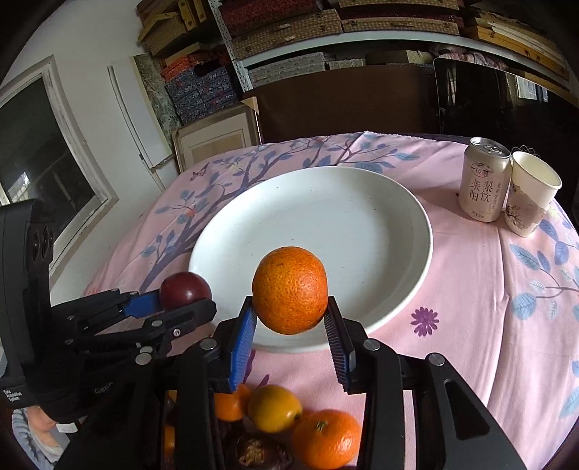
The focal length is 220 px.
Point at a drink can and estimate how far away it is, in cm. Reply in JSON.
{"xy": [477, 195], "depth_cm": 18.2}
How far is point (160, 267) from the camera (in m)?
0.302
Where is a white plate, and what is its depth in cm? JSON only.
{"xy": [366, 227], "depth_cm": 23.9}
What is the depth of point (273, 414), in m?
0.112
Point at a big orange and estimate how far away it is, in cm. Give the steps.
Pixel: (290, 283)
Opposite edges: (288, 246), (291, 334)
Size in pixels = √((291 − 288)² + (334 − 246)²) = 88 px
True size ≈ 4.3 cm
Depth = focal length × true size ÷ size in pixels = 220 × 4.3 ÷ 88 = 10.8 cm
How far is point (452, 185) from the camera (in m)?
0.252
